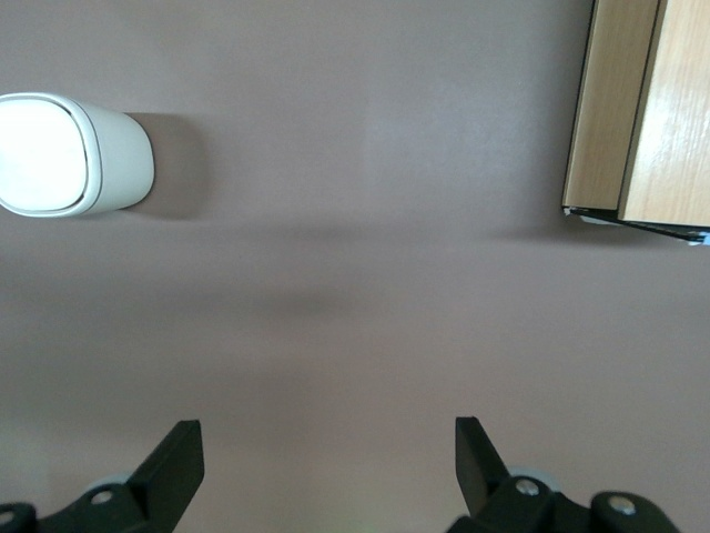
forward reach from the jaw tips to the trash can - 30.5 cm.
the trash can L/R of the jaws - Left.
